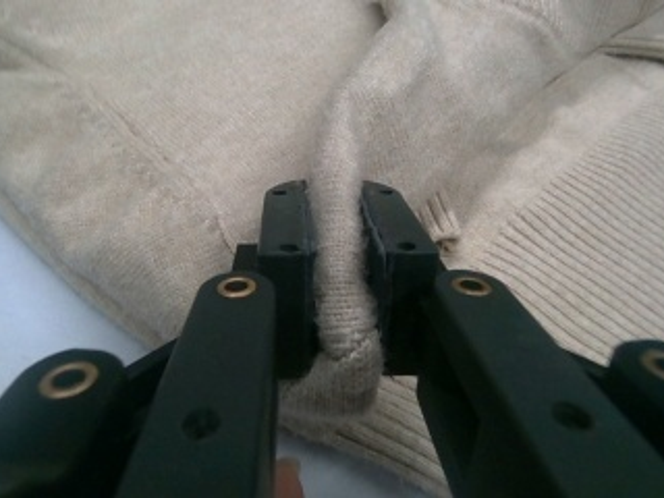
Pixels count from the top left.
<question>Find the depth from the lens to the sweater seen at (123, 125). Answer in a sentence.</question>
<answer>Its depth is about 11.0 cm.</answer>
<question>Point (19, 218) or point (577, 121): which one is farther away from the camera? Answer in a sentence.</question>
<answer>That's point (577, 121).</answer>
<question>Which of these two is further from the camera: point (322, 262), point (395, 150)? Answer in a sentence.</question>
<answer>Point (395, 150) lies farther out.</answer>
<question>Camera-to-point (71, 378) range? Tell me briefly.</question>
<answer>5.9 cm from the camera.</answer>
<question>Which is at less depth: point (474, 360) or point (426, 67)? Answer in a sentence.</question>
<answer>I'd say point (474, 360).</answer>
